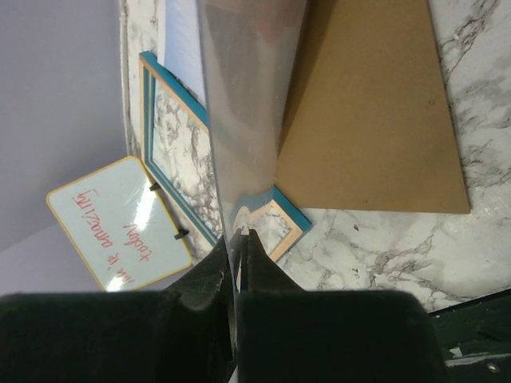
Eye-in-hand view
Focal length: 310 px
> How big is the gap between the gripper tips and the brown backing board at column 370, row 141 in inches?
9.6 inches
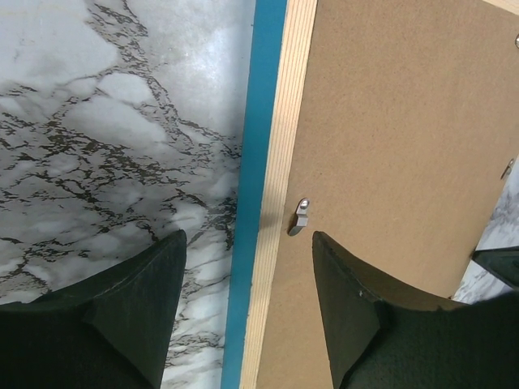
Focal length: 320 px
> How big is the gap between the gripper tips and the brown backing board at column 408, row 137 in inches?
5.3 inches
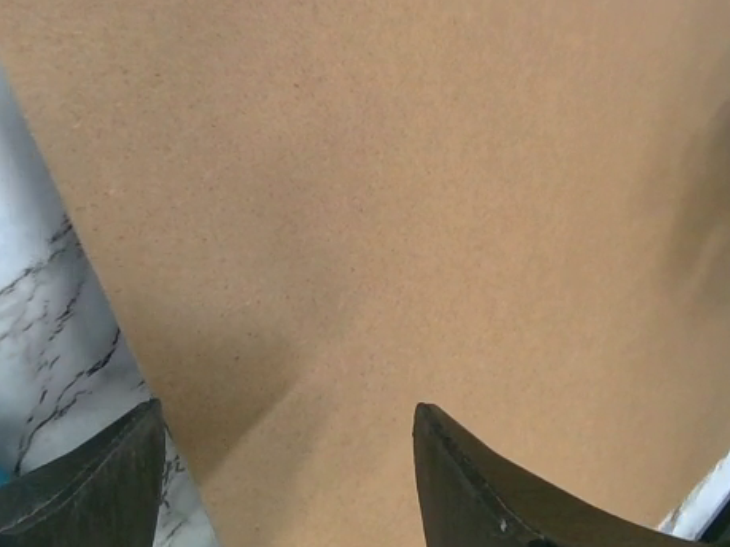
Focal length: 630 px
> How big is the gap between the gripper tips and the brown backing board at column 369, row 183 in inches?
3.0 inches
